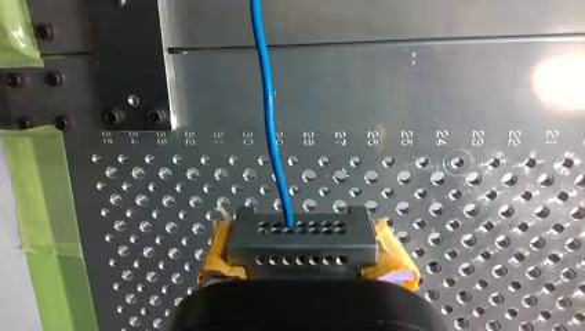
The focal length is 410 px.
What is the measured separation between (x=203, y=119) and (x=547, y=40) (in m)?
0.204

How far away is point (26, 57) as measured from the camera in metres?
0.278

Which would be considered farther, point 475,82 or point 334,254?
point 475,82

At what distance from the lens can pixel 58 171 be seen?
0.301m

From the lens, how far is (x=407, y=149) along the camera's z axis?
0.833 feet

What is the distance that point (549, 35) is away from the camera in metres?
0.225

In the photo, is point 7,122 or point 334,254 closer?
point 334,254

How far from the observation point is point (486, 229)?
25.9cm

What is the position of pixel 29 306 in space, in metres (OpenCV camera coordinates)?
(-0.217, 0.106, 0.342)

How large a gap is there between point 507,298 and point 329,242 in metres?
0.211

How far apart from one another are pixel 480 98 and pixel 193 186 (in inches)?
7.45

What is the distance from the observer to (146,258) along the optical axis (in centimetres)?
30.8

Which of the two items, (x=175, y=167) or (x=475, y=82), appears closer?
(x=475, y=82)

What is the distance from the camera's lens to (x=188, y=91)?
26.8 centimetres

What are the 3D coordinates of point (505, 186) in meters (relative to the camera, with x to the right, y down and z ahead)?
(0.127, 0.006, 0.250)

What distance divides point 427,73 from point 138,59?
0.581 feet

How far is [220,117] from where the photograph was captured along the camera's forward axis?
0.883 feet
